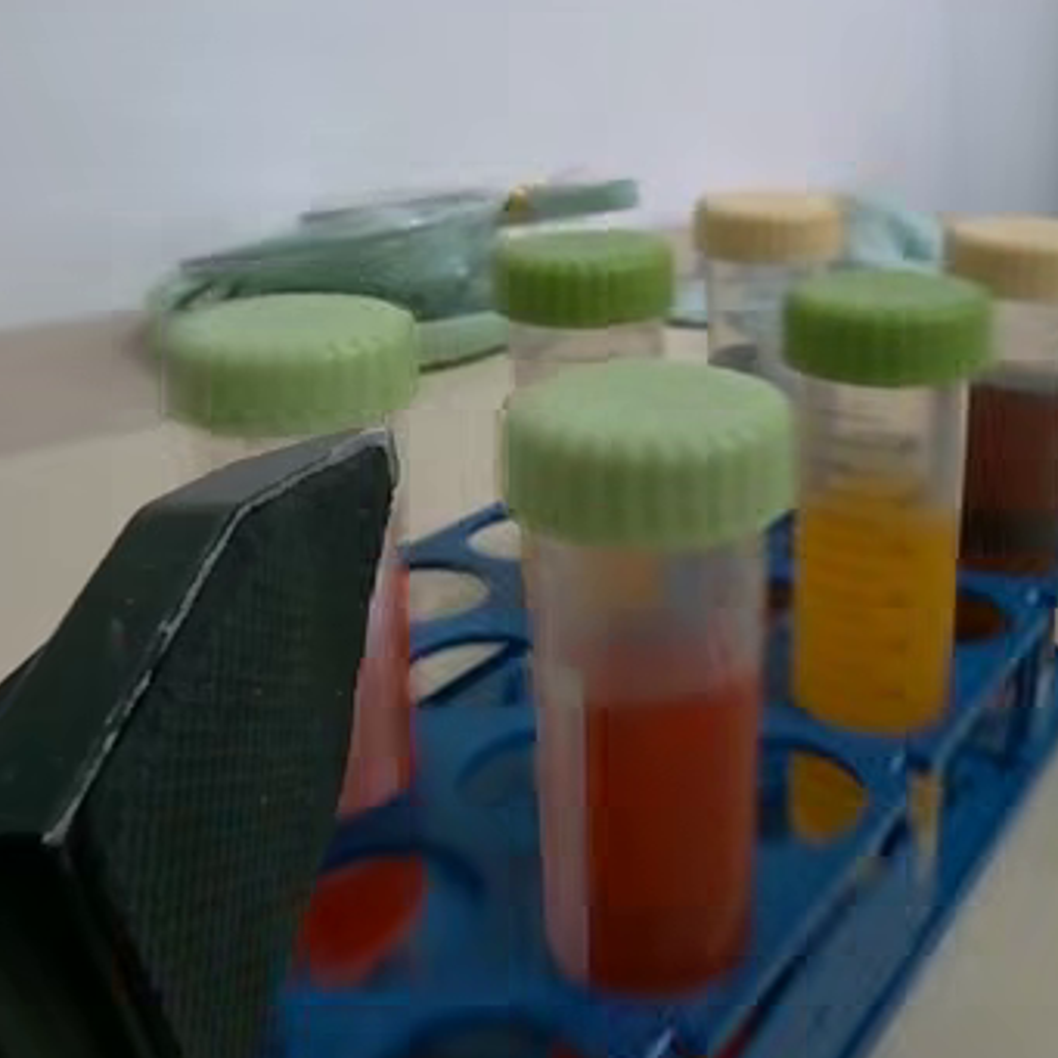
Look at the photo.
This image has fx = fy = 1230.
Prompt: Before I pick it up, is the green cap at pixel (656, 454) wider than 5 cm? (Y/N)
Response: N

Prompt: Estimate the distance from the camera to the green cap at pixel (656, 454). Give it in cm. Answer in a sentence.
Response: In this image, the depth of the green cap at pixel (656, 454) is roughly 13.3 cm.

